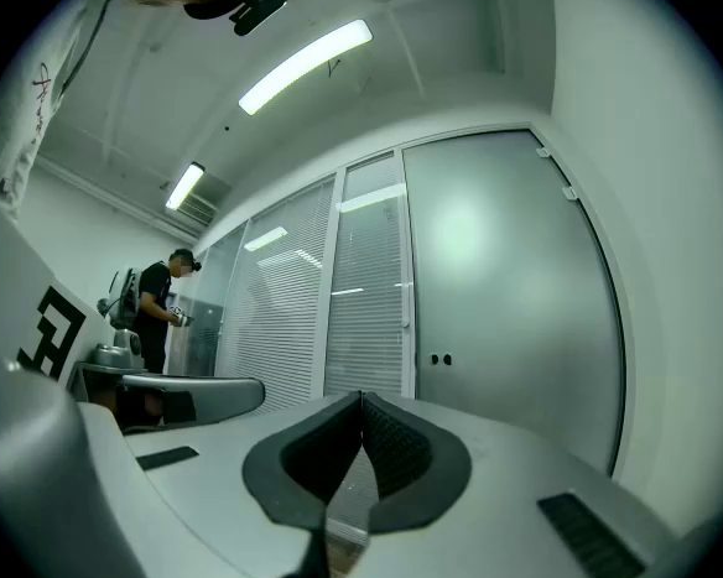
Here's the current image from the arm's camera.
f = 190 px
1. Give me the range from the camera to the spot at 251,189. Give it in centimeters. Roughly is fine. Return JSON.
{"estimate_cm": 217}
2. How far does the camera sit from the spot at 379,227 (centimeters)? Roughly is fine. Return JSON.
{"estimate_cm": 97}
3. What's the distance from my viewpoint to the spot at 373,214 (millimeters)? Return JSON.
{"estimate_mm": 1023}
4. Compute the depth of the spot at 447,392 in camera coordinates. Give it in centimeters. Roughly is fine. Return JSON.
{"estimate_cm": 60}
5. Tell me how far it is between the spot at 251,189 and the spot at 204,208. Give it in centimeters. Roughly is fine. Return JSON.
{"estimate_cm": 158}
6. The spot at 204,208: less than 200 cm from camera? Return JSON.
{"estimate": false}
